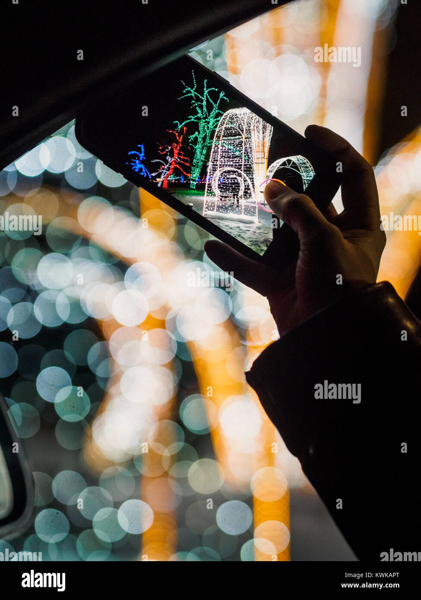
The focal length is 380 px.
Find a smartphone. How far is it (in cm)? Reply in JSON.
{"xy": [208, 154], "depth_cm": 22.8}
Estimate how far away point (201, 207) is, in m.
0.229
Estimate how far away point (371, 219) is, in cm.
24.2
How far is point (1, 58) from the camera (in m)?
0.160
